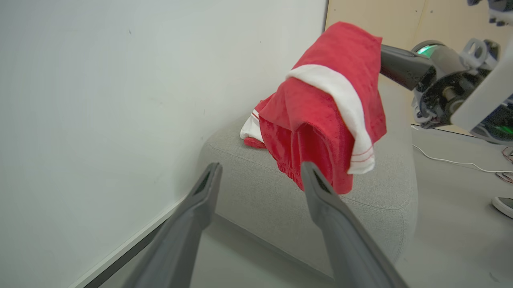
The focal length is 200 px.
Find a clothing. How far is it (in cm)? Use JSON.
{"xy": [321, 116], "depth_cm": 14.8}
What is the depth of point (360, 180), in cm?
40.1
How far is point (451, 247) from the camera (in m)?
0.622
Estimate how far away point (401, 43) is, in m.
1.159
